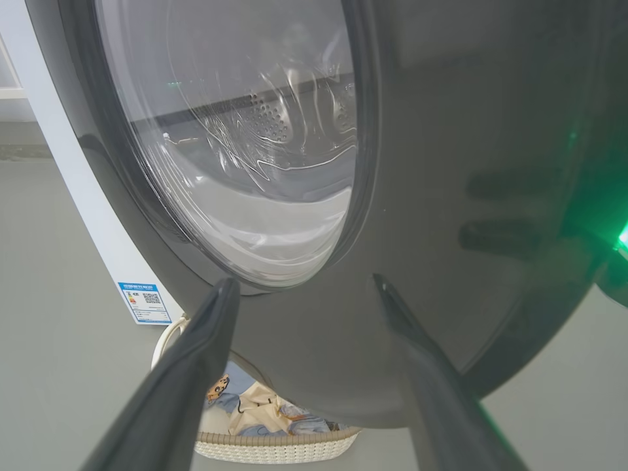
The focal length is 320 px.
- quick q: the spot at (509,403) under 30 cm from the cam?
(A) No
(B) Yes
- A
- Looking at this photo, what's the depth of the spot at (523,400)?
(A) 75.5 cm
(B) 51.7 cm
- B
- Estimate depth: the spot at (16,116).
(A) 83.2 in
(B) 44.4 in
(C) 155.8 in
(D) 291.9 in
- B
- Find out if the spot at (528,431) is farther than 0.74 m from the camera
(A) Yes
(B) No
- B
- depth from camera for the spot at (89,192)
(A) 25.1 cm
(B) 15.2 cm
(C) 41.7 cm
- C
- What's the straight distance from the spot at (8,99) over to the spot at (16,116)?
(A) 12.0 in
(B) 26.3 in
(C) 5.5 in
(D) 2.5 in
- D
